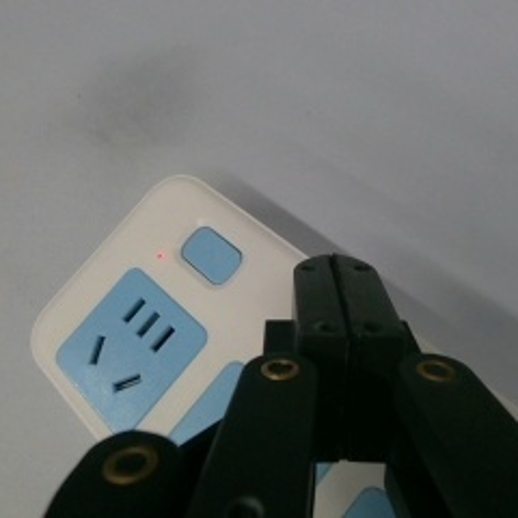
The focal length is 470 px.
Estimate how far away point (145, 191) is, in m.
0.178
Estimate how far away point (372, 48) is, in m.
0.173
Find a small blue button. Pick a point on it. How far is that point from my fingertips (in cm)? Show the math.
Where the fingertips would meet: pixel (319, 286), depth ≈ 11.2 cm
Small blue button: pixel (210, 253), depth ≈ 12.8 cm
Forward = object depth - fingertip depth = 12.8 - 11.2 = 1.6 cm
Right of the fingertips ≈ -2.8 cm
Down from the fingertips ≈ -0.8 cm
Straight-line distance = √(forward² + right² + down²) = √(1.6² + (-2.8)² + (-0.8)²) = 3.3 cm
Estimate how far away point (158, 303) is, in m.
0.126
